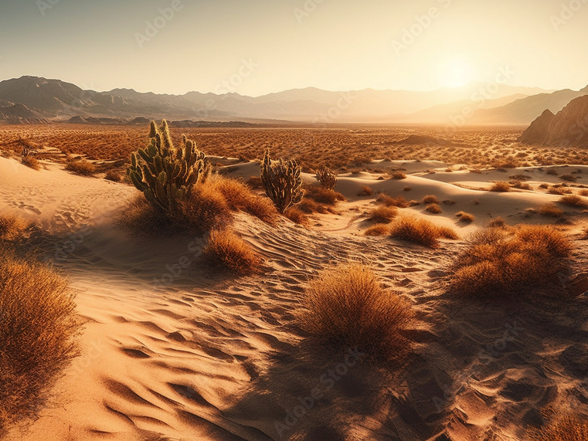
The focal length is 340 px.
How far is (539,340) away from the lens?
13.8ft

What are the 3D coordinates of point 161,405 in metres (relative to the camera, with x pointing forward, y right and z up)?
(2.83, -1.16, -1.60)

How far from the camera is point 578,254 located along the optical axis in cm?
600

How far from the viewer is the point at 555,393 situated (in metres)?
3.40

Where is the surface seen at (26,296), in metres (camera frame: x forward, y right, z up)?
(2.70, -2.32, -0.66)

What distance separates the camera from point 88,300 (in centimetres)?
453

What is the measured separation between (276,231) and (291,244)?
76 cm

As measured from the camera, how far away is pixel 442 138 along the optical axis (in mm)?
51955

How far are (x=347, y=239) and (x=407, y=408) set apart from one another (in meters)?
6.51

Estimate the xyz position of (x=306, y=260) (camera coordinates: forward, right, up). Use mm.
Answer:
(7418, 239, -873)

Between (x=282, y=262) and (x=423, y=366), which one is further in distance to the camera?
(x=282, y=262)

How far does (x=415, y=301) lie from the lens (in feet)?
17.6

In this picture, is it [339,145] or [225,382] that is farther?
[339,145]

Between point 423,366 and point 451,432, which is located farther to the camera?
point 423,366

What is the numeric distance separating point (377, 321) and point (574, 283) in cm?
295

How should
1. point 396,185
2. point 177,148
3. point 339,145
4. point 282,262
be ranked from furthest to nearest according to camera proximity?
point 339,145 → point 396,185 → point 177,148 → point 282,262

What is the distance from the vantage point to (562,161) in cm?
3094

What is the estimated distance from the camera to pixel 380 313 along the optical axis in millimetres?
4052

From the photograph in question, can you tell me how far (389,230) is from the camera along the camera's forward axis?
10.9 metres

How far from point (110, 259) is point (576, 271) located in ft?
26.7

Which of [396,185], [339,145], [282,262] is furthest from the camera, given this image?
[339,145]

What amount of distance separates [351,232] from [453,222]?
5229 mm

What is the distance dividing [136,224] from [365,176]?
707 inches
